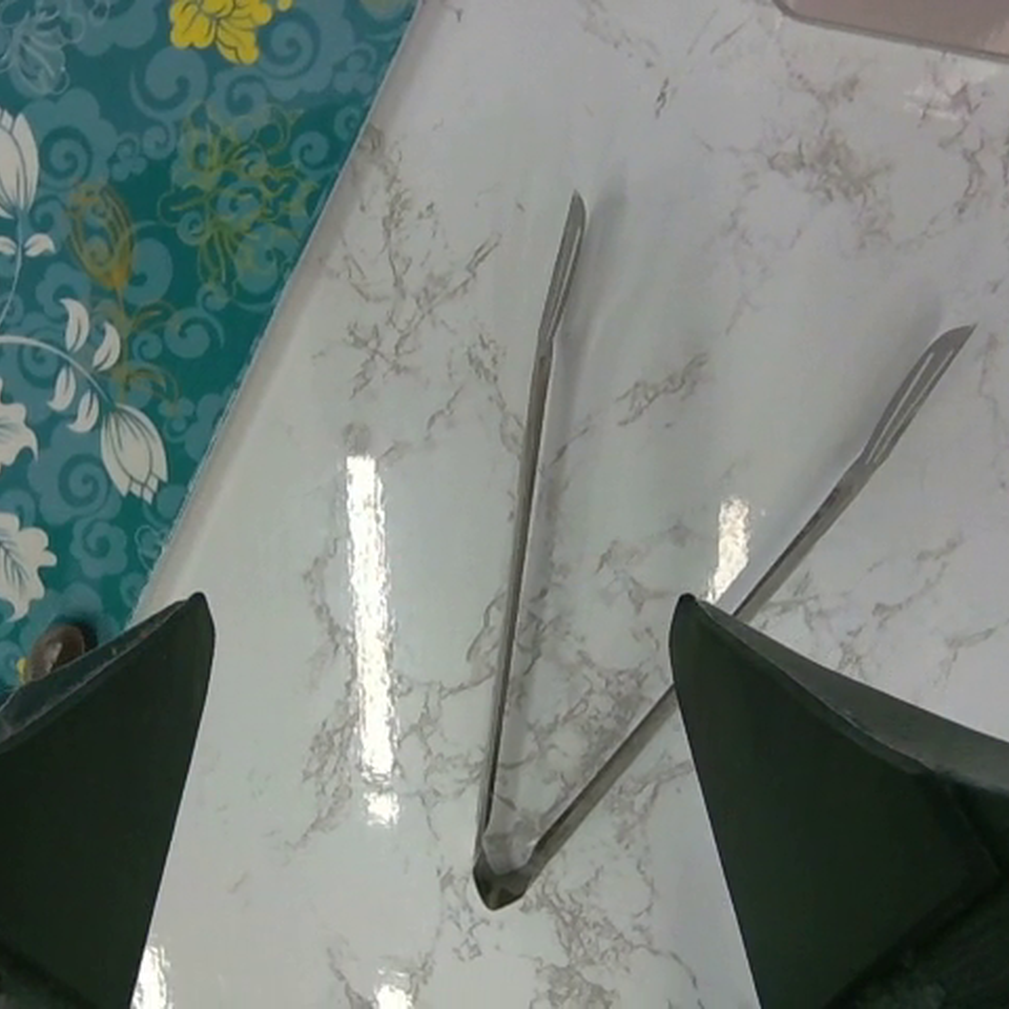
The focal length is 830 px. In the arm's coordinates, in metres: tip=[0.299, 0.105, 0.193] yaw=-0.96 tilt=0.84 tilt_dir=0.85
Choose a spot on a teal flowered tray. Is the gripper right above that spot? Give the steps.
Teal flowered tray: at (53, 204)
Spot straight below the gripper: (556, 532)
Error right in the picture ≈ -0.219 m
Error up in the picture ≈ 0.141 m
Picture right, in the arm's axes = (cos(yaw), sin(yaw)) = (cos(-0.96), sin(-0.96)) = (0.574, -0.819)
Picture up, in the arm's axes = (-sin(yaw), cos(yaw)) = (0.819, 0.574)
Move = error right × picture right + error up × picture up = -0.219 × (0.574, -0.819) + 0.141 × (0.819, 0.574) = (-0.010, 0.260) m
Goal = tip + move = (0.299, 0.105) + (-0.010, 0.260) = (0.289, 0.365) m
Distance to move = √((-0.010)² + 0.260²) = 0.260 m
Lined up (within 0.02 m)? 0.260 ≥ 0.02, so no
